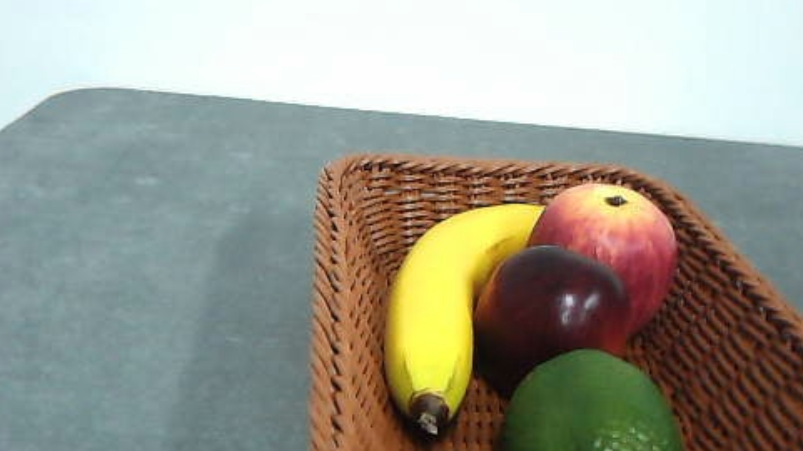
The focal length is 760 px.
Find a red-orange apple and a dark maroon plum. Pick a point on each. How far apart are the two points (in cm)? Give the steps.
Red-orange apple: at (606, 233), depth ≈ 33.7 cm
Dark maroon plum: at (553, 306), depth ≈ 29.7 cm
Offset in the image plane ≈ 4.7 cm
Depth offset = 33.7 − 29.7 = 4.0 cm
Straight-line distance = √(offset in the image plane² + depth offset²) = √(4.7² + 4.0²) = 6.2 cm
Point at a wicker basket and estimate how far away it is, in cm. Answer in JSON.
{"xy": [356, 435], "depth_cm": 23.4}
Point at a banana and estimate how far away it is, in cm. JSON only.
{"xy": [438, 306], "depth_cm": 31.2}
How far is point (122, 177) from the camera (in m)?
0.530
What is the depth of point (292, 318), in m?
0.392
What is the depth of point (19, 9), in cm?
65.8
